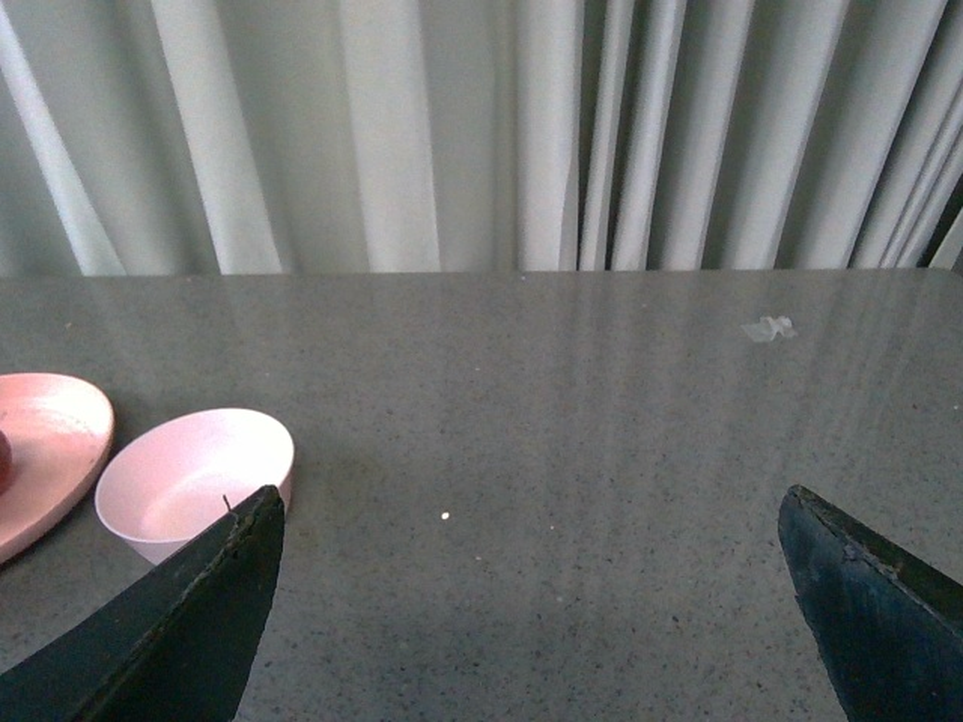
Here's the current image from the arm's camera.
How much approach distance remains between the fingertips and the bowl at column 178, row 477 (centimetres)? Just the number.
25.0
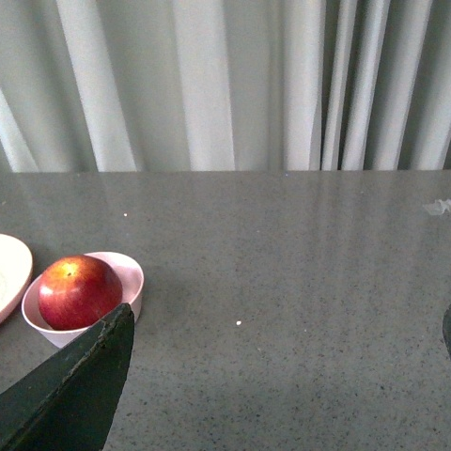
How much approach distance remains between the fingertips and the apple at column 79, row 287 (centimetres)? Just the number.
20.0
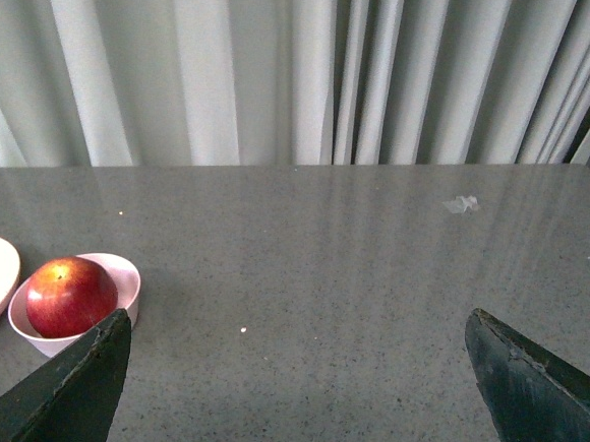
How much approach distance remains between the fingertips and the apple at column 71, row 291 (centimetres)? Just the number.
20.0
